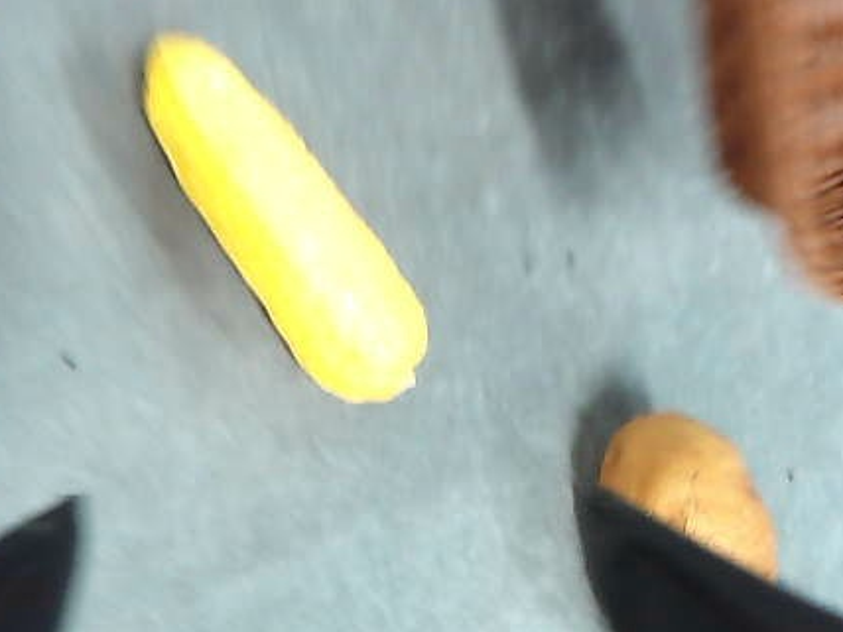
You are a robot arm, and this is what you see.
[INFO] the oblong yellow vegetable at (335, 296) distance (gripper tips): 152 mm
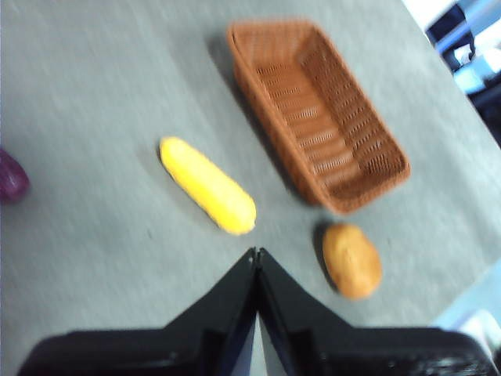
[INFO] the potato at (352, 260) distance (gripper tips): 305 mm
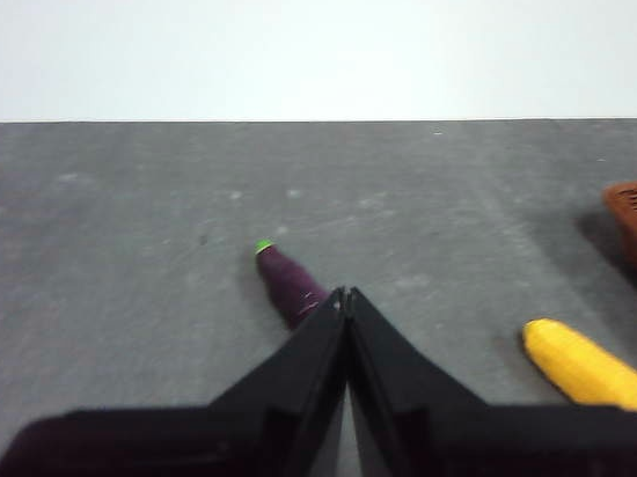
[INFO] the oblong yellow vegetable at (590, 375) distance (gripper tips): 297 mm
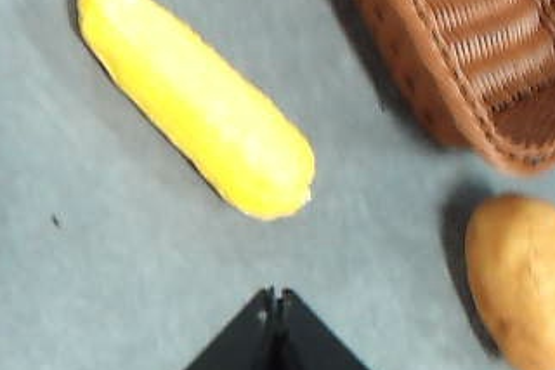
[INFO] the basket at (522, 33) distance (gripper tips): 421 mm
